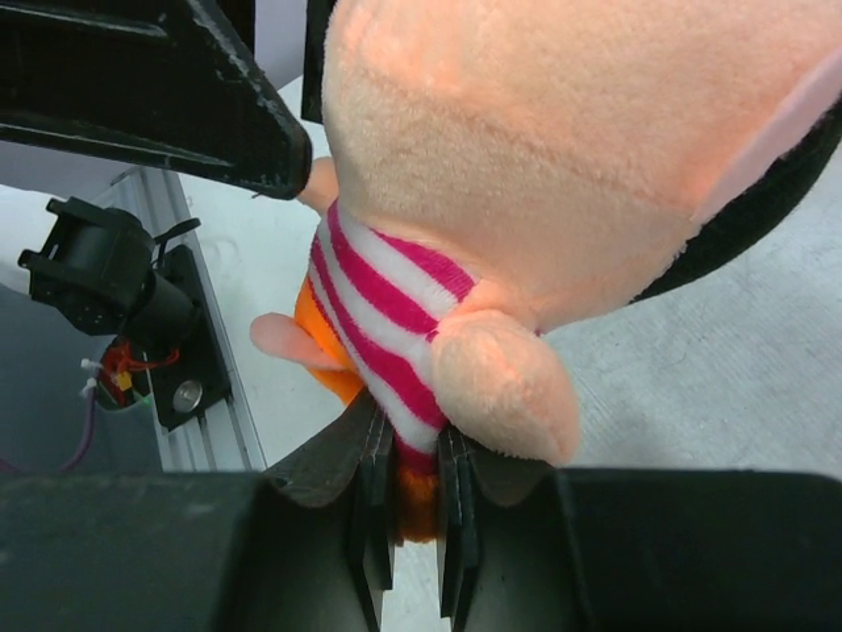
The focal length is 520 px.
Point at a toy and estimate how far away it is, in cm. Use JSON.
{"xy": [533, 152], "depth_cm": 8.7}
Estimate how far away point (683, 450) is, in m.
0.312
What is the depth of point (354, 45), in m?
0.092
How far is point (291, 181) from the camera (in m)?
0.095
